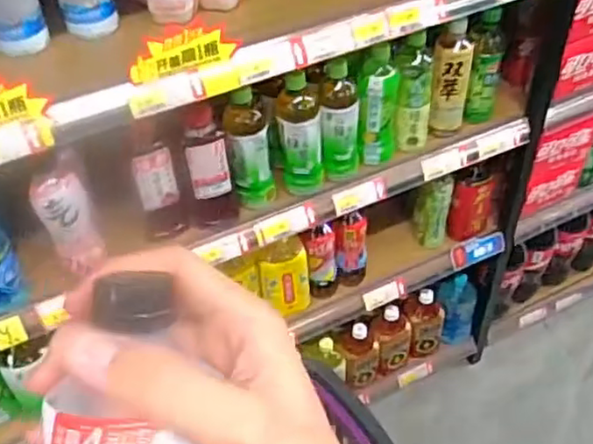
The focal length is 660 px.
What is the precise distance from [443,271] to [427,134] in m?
0.425

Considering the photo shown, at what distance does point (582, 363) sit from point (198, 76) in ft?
4.882

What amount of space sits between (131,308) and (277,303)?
1.010 m

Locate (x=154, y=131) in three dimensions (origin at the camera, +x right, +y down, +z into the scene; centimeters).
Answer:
(-18.5, -11.8, 86.7)

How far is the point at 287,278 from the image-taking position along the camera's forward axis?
1207mm

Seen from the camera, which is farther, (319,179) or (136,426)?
(319,179)

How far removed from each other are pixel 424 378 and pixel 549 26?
37.05 inches

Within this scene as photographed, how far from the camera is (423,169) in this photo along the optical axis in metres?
1.134

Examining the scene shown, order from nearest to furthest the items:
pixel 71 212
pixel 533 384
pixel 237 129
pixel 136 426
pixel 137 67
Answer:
1. pixel 136 426
2. pixel 137 67
3. pixel 71 212
4. pixel 237 129
5. pixel 533 384

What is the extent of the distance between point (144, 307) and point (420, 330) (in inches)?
54.61

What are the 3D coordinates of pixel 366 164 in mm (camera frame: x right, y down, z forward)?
(116, -96, 1090)

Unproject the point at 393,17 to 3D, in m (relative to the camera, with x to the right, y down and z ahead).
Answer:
(0.132, -0.277, 0.896)

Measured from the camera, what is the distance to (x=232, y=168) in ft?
3.261

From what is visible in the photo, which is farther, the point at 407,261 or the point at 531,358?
the point at 531,358

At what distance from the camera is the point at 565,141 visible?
51.57 inches

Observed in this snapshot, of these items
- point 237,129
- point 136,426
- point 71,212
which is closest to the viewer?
point 136,426

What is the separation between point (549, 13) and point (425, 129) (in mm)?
277

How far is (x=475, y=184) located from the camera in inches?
51.60

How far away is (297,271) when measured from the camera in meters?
1.208

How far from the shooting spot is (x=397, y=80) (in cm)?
103.1

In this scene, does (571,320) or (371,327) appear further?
(571,320)

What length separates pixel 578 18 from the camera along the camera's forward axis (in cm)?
111.5

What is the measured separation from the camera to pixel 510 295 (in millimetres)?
1654
